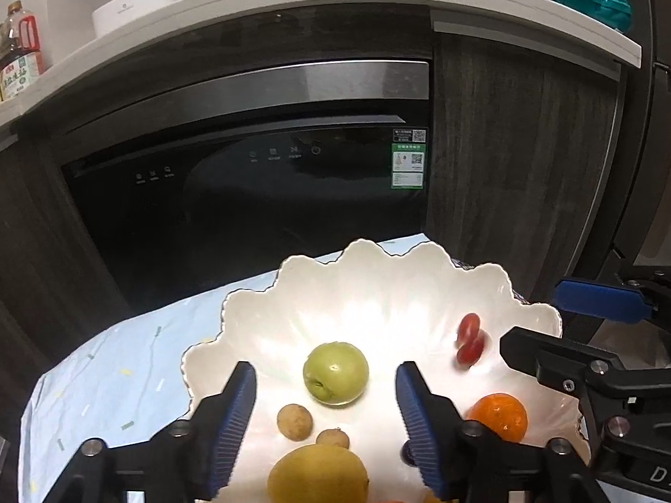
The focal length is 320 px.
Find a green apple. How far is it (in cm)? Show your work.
Position in the image: (336, 374)
Edge pixels: (303, 379), (368, 368)
Span in pixels = √((368 − 303)² + (379 − 368)²) = 66 px
Real span ≈ 4.7 cm
Depth = focal length × real span / span in pixels = 320 × 4.7 / 66 = 22.8 cm
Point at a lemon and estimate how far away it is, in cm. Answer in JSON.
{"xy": [317, 484], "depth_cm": 14.6}
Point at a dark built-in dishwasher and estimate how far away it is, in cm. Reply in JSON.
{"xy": [247, 185], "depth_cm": 41.5}
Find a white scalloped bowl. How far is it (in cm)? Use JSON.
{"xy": [278, 293], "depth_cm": 26.3}
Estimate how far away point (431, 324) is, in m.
0.268
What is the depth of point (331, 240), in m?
0.476
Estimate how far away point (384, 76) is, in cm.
30.3
